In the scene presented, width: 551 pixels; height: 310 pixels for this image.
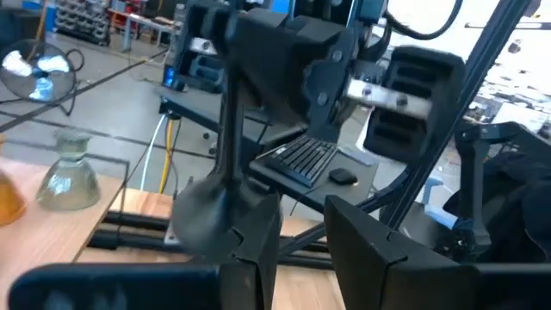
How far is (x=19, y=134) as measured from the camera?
212.0 cm

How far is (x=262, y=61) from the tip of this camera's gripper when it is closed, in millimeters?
67

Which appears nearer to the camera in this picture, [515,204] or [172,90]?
[172,90]

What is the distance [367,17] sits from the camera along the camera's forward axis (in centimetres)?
18.5

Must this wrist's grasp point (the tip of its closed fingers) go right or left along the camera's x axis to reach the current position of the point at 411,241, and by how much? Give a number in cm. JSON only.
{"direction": "right", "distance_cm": 2.3}

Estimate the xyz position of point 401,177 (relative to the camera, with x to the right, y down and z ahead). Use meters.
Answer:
(0.247, 0.040, 0.554)

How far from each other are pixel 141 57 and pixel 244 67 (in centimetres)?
575.4

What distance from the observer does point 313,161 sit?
0.94 meters

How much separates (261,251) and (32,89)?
333.3 cm

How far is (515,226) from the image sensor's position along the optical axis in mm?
1224

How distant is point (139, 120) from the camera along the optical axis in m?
3.03

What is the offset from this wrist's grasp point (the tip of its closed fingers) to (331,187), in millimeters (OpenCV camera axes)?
(156, 72, 751)

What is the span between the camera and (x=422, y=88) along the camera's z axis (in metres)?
0.16

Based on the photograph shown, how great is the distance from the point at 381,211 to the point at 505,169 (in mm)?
1206

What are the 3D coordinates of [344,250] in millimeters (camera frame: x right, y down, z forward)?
(20, 28, 84)

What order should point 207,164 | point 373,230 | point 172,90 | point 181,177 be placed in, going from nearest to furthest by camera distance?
point 373,230 → point 172,90 → point 181,177 → point 207,164

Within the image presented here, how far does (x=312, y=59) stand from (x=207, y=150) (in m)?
2.96

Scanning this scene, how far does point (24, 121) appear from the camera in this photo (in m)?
2.30

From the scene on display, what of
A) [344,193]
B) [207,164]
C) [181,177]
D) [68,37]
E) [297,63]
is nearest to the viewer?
[297,63]

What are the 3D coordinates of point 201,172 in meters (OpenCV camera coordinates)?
(-0.700, 0.137, 2.538)

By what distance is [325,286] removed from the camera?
0.57 meters

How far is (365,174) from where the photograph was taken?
3.443ft

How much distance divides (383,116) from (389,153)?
0.02m

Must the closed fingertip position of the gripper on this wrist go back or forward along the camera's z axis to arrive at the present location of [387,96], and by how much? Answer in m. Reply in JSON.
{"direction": "forward", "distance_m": 0.050}

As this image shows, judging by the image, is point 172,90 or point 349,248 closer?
point 349,248

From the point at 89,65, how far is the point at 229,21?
4783 millimetres

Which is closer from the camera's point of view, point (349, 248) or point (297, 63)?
point (349, 248)
